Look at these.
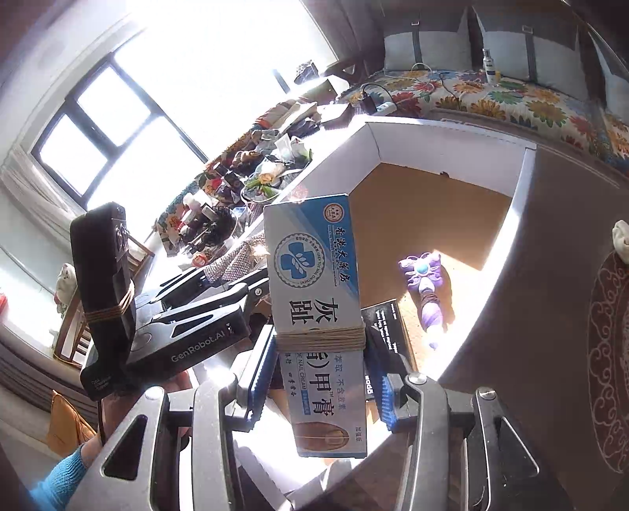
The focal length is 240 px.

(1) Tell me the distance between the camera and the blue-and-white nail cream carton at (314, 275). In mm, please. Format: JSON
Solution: {"estimate_mm": 97}
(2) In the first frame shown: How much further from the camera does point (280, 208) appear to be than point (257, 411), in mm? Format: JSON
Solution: {"estimate_mm": 32}
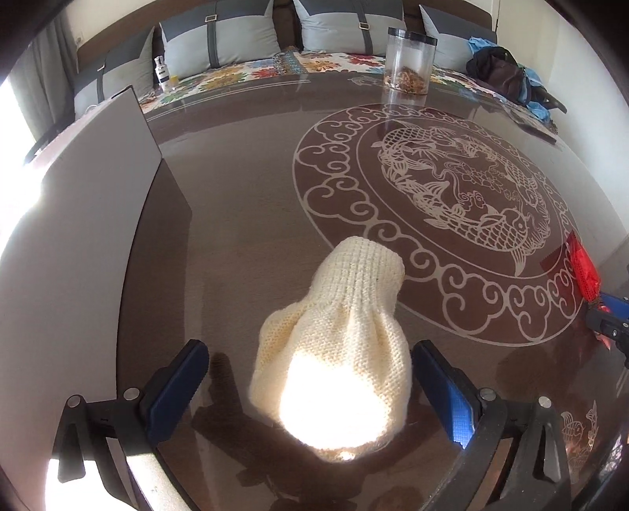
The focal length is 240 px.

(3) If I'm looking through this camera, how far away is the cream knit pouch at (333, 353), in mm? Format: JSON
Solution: {"estimate_mm": 76}
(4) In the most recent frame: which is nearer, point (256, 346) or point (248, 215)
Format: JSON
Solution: {"estimate": "point (256, 346)"}
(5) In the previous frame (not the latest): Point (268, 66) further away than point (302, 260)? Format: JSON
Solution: {"estimate": true}
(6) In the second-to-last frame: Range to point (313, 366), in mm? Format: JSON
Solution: {"estimate_mm": 99}
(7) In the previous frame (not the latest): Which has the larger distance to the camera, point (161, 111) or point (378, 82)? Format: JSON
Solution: {"estimate": "point (161, 111)"}
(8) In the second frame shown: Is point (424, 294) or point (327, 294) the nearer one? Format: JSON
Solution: {"estimate": "point (327, 294)"}
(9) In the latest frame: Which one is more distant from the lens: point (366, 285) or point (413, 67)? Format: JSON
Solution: {"estimate": "point (413, 67)"}
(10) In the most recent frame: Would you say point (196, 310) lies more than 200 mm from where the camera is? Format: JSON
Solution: {"estimate": false}
